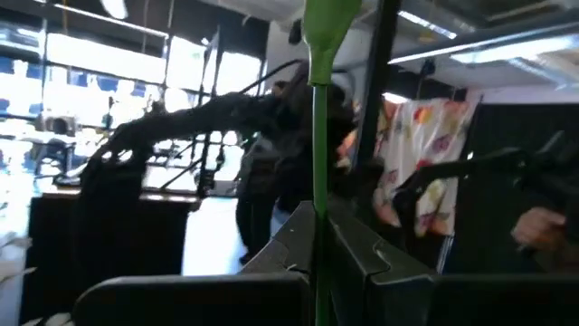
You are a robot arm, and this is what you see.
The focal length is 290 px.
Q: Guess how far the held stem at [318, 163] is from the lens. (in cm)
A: Roughly 10.1 cm.
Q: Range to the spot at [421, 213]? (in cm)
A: 229.6 cm, roughly.
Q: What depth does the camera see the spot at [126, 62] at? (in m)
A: It's about 3.892 m away.
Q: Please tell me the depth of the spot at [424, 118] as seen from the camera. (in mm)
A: 2294 mm from the camera.
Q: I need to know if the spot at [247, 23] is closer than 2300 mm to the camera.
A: No.
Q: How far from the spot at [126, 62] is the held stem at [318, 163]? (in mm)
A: Around 4615 mm.
